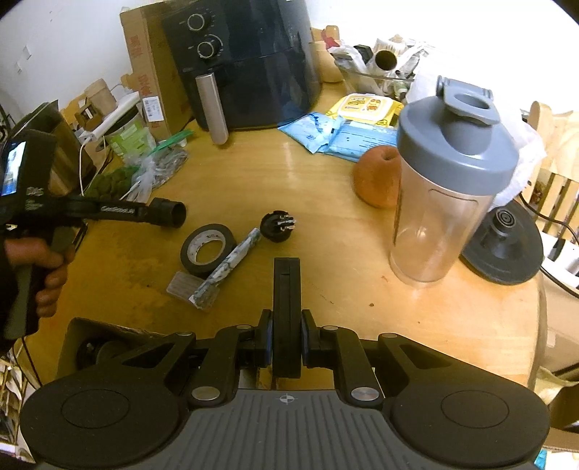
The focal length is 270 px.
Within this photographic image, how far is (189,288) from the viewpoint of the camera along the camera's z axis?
31.3cm

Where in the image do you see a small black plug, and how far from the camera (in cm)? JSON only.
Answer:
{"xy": [276, 225], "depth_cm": 32.4}

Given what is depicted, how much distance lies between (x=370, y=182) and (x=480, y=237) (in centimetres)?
15.1

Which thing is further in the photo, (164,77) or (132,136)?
(132,136)

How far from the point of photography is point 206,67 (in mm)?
374

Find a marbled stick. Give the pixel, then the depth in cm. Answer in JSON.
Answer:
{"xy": [227, 266], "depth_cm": 30.3}

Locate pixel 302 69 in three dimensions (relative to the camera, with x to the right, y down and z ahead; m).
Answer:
(0.030, -0.329, 0.412)

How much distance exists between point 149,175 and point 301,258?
34.0 centimetres

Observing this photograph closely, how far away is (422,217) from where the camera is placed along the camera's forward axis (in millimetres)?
187

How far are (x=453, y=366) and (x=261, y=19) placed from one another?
47.7 cm

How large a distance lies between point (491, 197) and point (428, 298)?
145mm

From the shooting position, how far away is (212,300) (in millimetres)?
302

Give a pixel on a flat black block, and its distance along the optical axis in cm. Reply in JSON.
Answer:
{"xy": [286, 289], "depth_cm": 13.1}

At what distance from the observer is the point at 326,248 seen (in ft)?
1.039

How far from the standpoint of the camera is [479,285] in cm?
25.0

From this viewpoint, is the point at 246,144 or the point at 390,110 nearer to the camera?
the point at 390,110

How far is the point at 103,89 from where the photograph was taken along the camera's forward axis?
0.382 m

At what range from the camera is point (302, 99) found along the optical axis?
1.488ft

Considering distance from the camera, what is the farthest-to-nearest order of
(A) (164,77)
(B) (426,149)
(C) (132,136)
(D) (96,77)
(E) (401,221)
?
(D) (96,77), (C) (132,136), (A) (164,77), (E) (401,221), (B) (426,149)

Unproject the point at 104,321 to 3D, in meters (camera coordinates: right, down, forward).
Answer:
(-0.259, 0.101, 0.316)
